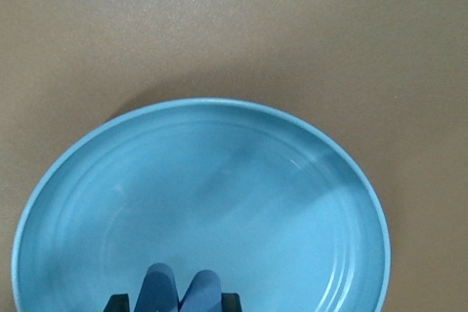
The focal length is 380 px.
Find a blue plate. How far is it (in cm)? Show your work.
Location: (229, 187)
Edge pixels: (19, 227), (386, 227)
Size in pixels = 386 - 19 = 367 px
Physical size: about 18.3 cm
Distance = focal length * physical size / size in pixels = 380 * 18.3 / 367 = 18.9 cm
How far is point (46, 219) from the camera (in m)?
0.194
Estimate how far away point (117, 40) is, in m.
0.184
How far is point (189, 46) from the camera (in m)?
0.186
